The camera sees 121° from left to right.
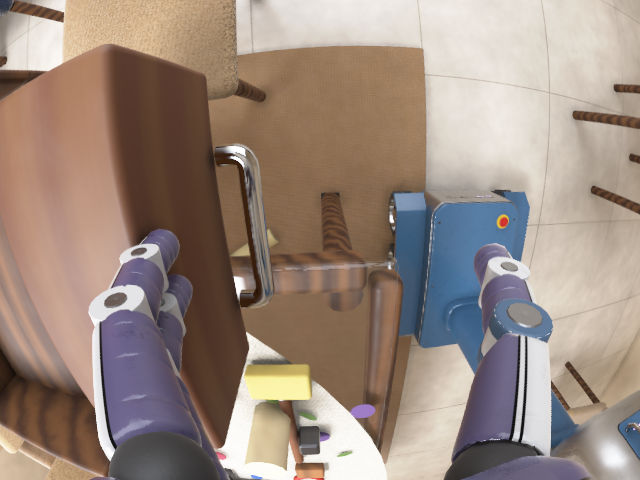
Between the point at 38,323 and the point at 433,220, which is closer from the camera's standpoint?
the point at 38,323

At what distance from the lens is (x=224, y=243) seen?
0.753 ft

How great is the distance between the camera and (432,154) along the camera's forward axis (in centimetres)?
104.2

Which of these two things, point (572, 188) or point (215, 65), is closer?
point (215, 65)

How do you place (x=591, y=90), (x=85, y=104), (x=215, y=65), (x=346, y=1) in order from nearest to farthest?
1. (x=85, y=104)
2. (x=215, y=65)
3. (x=346, y=1)
4. (x=591, y=90)

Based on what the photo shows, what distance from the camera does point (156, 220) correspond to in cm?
12.9

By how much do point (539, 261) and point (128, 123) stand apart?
1613mm

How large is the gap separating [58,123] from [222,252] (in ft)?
0.497

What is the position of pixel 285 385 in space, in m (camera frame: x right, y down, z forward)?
(-0.052, 0.219, 0.419)

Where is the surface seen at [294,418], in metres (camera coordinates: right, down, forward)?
(-0.047, 0.327, 0.490)

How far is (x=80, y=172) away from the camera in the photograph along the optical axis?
9.9 cm

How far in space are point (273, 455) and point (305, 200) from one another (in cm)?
85.9

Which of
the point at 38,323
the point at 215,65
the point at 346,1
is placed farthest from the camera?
the point at 346,1

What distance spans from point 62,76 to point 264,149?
0.980 m

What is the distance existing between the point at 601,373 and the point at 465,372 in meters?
1.704

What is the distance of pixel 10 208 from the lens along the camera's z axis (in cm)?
10.4

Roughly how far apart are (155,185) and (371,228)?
1048 mm

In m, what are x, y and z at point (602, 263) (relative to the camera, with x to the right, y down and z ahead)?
(1.659, 0.138, 1.233)

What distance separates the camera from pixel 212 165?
8.15 inches

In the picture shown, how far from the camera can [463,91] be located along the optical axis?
3.108 ft

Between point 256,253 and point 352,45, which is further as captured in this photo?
point 352,45

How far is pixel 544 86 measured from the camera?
0.912 m

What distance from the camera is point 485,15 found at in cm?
82.0
